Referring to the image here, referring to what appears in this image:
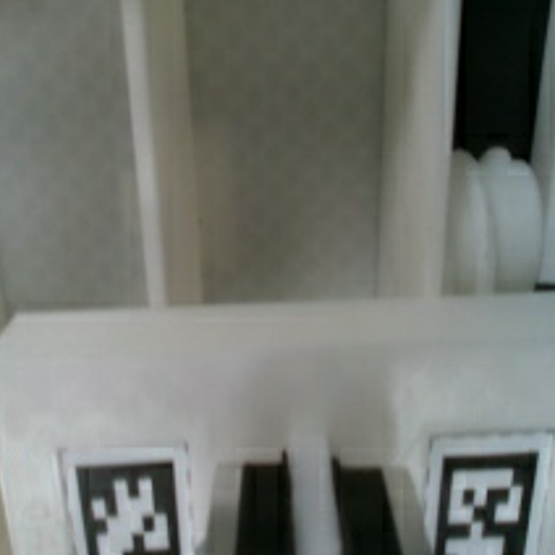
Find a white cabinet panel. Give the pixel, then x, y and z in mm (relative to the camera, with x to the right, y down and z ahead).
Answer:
(273, 380), at (-1, 10, 70)

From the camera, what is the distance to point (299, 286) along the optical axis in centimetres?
13.7

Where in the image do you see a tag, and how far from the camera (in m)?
[129, 511], 0.074 m

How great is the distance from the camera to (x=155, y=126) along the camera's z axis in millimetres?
91

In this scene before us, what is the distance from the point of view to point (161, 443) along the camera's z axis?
0.235 feet

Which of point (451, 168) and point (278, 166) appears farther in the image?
point (278, 166)

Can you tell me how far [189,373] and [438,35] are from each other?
6.0 centimetres

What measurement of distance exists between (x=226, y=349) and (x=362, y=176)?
75 millimetres

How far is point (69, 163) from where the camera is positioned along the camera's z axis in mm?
130

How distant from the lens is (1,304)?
0.138m

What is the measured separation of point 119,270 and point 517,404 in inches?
4.52

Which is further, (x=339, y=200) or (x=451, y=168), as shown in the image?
(x=339, y=200)

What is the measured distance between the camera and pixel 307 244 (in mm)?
134

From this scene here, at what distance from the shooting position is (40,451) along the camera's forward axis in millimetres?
71

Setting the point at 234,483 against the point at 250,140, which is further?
the point at 250,140

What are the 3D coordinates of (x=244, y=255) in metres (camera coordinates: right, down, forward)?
(-0.011, -0.004, 0.135)

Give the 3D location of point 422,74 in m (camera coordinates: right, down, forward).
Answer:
(0.032, -0.025, 0.090)

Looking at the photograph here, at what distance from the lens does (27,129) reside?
0.419 ft
